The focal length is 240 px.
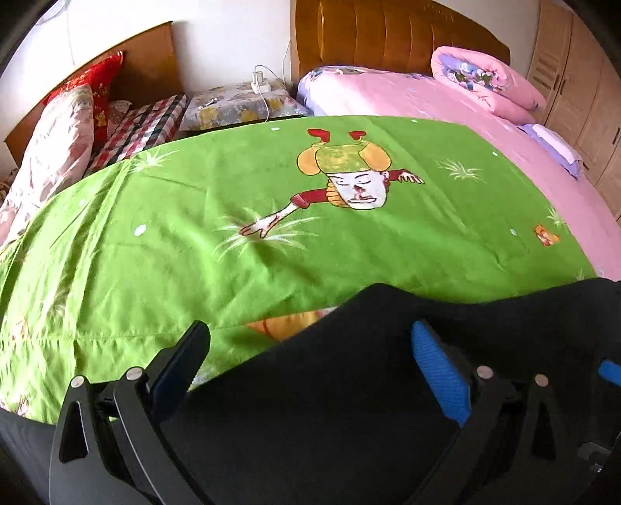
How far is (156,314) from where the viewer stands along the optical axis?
0.391ft

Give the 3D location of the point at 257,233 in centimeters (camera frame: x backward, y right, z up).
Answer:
(-15.7, -3.4, 1.5)

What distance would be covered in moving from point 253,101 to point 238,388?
3.311 feet

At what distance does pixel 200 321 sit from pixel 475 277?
17.0 centimetres

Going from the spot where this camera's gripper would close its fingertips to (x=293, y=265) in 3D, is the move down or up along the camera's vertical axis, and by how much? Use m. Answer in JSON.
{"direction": "up", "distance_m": 0.029}

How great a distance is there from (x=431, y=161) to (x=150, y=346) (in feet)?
0.970

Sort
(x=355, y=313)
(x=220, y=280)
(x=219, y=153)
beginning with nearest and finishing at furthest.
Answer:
(x=355, y=313), (x=220, y=280), (x=219, y=153)

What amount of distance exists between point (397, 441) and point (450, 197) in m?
0.198

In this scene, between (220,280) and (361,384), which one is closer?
(361,384)

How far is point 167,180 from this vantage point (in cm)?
19.6

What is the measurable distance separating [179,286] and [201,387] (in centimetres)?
6.5

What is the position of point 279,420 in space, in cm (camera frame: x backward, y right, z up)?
(-8.5, -1.3, -7.1)

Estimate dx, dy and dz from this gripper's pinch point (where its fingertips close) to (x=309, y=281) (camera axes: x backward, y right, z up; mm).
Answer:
(-6, 1, 21)

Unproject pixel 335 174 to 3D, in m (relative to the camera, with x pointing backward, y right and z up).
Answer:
(-0.197, 0.022, 0.070)

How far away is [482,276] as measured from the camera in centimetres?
13.8

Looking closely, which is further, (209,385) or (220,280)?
(220,280)

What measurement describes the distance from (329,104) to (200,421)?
0.927 m

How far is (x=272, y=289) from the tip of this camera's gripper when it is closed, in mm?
26

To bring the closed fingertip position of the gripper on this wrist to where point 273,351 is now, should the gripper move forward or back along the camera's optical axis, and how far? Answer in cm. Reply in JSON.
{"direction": "back", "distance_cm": 2.8}

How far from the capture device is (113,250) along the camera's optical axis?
146mm

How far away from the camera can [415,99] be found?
65.6 centimetres

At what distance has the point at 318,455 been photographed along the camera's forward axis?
7.6 cm

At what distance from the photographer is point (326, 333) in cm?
10.7

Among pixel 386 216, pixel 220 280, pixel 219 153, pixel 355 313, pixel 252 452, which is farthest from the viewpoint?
pixel 219 153

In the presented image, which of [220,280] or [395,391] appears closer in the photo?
[395,391]

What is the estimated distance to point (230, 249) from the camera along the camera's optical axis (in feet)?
0.486

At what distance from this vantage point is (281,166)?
20.3 centimetres
